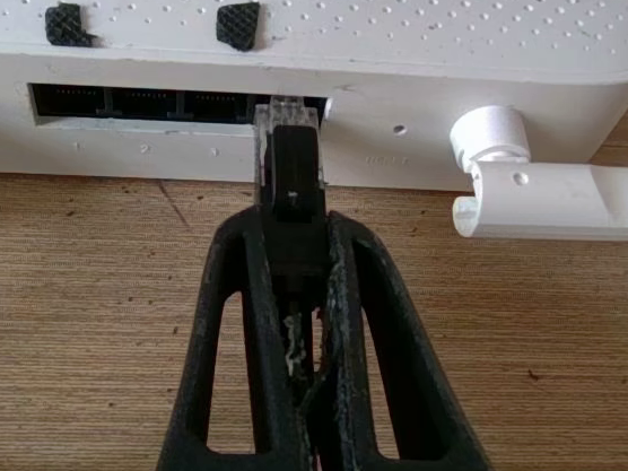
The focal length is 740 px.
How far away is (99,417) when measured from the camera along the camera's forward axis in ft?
0.408

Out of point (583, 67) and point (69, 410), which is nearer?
point (69, 410)

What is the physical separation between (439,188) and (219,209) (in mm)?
49

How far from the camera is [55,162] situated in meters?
0.149

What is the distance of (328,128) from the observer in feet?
0.487

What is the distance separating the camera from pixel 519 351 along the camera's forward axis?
0.147m

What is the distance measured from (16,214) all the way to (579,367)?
116mm

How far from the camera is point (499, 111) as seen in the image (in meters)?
0.146

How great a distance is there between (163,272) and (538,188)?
0.072 meters

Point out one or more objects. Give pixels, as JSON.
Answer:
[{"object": "ethernet cable", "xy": [291, 171]}]

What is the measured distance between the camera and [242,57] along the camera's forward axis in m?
0.133

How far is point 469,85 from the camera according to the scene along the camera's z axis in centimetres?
14.2

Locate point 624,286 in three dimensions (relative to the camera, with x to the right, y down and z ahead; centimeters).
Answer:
(6.4, 1.1, 16.0)

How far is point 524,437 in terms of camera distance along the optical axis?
0.450 ft

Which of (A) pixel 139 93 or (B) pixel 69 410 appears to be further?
(A) pixel 139 93

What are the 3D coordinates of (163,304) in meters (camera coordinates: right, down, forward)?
(-0.029, 0.013, 0.140)

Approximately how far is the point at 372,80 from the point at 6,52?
0.066 meters
